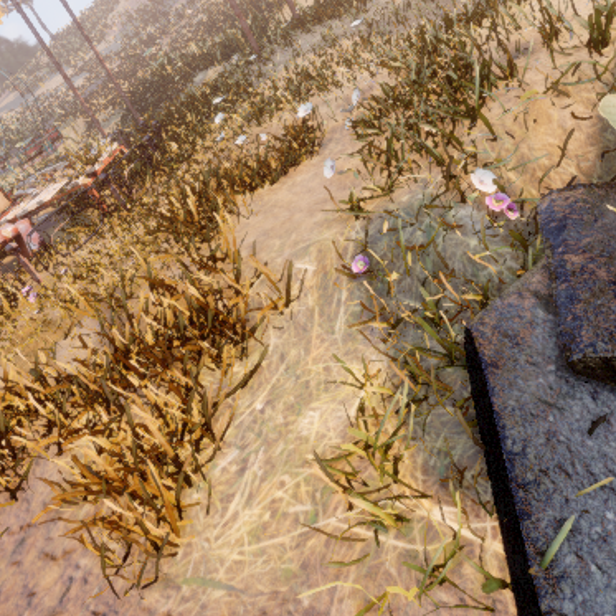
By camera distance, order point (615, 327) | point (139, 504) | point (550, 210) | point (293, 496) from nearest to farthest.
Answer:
point (615, 327) → point (550, 210) → point (293, 496) → point (139, 504)

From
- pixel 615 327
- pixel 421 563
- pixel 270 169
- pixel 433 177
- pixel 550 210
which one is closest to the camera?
pixel 615 327

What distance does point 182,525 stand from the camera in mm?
3139

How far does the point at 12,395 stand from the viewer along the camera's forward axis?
4.83m

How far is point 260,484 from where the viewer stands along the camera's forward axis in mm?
3098

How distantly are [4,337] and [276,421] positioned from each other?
449cm

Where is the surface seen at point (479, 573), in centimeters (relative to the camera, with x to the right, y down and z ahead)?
(65, 99, 221)

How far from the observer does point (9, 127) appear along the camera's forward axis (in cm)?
3988

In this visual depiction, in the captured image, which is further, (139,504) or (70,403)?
(70,403)

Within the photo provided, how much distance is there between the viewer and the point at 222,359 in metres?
4.15

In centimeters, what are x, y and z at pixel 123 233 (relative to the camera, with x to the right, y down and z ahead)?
(-274, -114, 769)

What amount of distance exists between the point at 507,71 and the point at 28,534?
4.69m

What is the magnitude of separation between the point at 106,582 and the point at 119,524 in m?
0.38

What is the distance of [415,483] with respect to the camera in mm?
2634

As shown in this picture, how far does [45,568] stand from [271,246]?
280cm

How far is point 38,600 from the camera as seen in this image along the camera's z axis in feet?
10.6

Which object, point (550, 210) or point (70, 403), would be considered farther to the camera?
point (70, 403)

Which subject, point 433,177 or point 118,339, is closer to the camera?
point 433,177

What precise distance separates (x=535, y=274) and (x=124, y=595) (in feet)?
8.41

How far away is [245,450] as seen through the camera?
338cm

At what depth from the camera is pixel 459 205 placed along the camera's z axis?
11.6ft

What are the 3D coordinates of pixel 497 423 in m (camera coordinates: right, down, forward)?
(0.74, 0.43, 2.16)

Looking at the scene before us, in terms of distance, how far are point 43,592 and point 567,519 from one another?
2.87m
